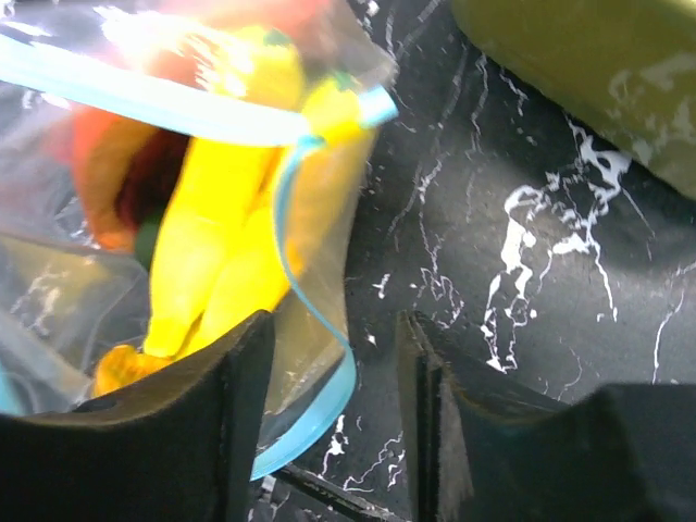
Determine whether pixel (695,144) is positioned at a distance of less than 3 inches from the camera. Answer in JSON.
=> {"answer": false}
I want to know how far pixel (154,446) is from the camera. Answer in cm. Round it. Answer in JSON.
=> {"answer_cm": 6}
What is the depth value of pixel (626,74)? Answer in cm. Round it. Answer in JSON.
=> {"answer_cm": 17}
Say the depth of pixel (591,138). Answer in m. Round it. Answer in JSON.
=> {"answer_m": 0.27}
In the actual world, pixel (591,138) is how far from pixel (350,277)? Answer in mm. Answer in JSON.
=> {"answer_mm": 164}
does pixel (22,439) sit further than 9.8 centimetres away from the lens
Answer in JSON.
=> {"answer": false}
